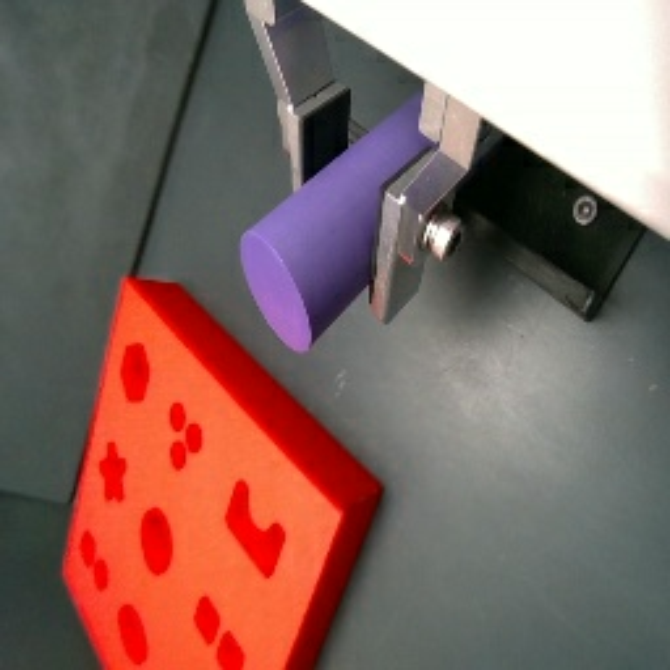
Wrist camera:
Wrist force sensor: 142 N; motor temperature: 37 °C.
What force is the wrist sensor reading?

The wrist force sensor is reading 142 N.

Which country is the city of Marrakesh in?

Morocco.

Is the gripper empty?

No, it is holding a purple cylinder.

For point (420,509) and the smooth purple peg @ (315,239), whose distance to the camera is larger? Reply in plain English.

Of the pair point (420,509) and the smooth purple peg @ (315,239), the one farther out is point (420,509).

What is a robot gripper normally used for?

Grasping and holding objects.

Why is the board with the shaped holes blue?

It isn't blue; it's red.

